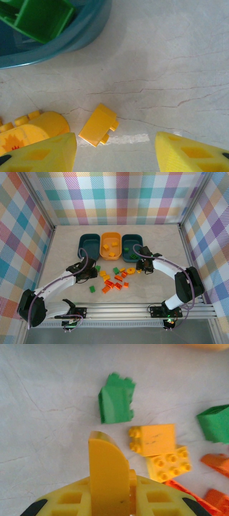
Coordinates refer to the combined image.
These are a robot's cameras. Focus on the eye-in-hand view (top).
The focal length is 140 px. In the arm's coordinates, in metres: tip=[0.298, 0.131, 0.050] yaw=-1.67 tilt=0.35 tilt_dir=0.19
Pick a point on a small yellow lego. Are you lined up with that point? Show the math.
Small yellow lego: pixel (99, 125)
Going straight down, the gripper lands at: (118, 122)
Error right in the picture ~ -0.016 m
Error up in the picture ~ -0.001 m
Picture right, in the arm's axes = (cos(yaw), sin(yaw)) = (cos(-1.67), sin(-1.67)) = (-0.099, -0.995)
Picture up, in the arm's axes = (-sin(yaw), cos(yaw)) = (0.995, -0.099)
Move = error right * picture right + error up * picture up = -0.016 * (-0.099, -0.995) + (-0.001) * (0.995, -0.099) = (0.001, 0.016) m
Target = tip + move = (0.298, 0.131) + (0.001, 0.016) = (0.299, 0.147) m
Distance to move = sqrt(0.001**2 + 0.016**2) = 0.016 m
Lined up (within 0.02 m)? 0.016 < 0.02, so yes
